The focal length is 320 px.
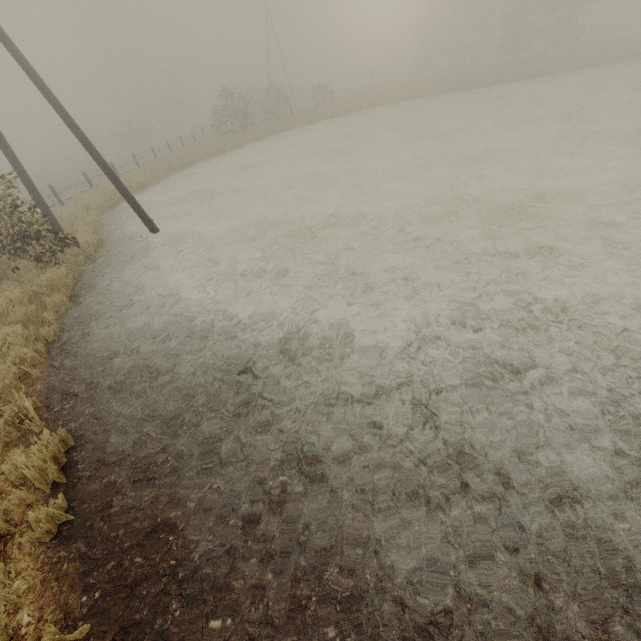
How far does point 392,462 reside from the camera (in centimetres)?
328

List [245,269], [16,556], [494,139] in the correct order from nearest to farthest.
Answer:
1. [16,556]
2. [245,269]
3. [494,139]

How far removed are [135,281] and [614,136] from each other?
16547mm

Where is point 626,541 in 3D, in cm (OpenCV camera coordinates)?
(238, 172, 249)

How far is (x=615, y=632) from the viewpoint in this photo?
6.95 ft

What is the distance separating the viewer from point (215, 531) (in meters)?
3.00

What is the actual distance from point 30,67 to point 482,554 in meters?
13.4

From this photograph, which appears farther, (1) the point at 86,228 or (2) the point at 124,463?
(1) the point at 86,228

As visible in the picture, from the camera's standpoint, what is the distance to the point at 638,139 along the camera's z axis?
35.5ft

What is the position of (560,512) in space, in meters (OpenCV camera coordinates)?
(2.03, 1.62, 2.71)

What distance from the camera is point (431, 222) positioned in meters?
8.14

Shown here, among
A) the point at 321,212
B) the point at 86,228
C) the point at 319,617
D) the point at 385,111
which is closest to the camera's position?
the point at 319,617

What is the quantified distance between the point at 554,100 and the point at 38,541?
27.0m

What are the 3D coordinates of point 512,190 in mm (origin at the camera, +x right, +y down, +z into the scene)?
(5414, -3661, 9047)

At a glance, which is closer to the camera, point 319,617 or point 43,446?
point 319,617

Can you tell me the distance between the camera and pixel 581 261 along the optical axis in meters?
5.75

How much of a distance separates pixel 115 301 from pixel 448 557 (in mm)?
7652

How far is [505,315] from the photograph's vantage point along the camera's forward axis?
15.9 ft

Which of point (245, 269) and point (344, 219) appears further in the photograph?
point (344, 219)

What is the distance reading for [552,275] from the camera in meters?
5.53

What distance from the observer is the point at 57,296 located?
7152 millimetres
